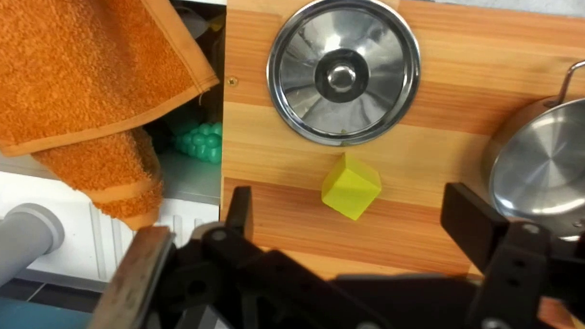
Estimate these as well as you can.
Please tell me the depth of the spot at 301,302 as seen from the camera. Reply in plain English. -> The spot at 301,302 sits about 3.0 inches away.
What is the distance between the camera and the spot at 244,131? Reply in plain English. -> Close to 10.3 inches.
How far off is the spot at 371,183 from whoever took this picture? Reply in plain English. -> About 9.2 inches.
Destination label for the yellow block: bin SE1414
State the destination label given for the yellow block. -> Bin SE1414
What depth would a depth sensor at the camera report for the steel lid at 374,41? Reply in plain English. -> About 8.8 inches from the camera.
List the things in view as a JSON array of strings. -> ["metal lid", "yellow faceted block", "metal pot", "orange towel", "bumpy green object", "grey pipe-like object", "wooden surface", "black gripper"]
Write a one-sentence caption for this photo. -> A gripper hovers over a wooden surface with a yellow block, a metal lid and a pot.
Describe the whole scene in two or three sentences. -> A black gripper reaches over a striped wooden surface holding a shiny metal lid, a yellow faceted block and a metal pot. An orange towel hangs at the upper left, near a bumpy green object. A grey pipe-like object lies in front of a white surface at the lower left.
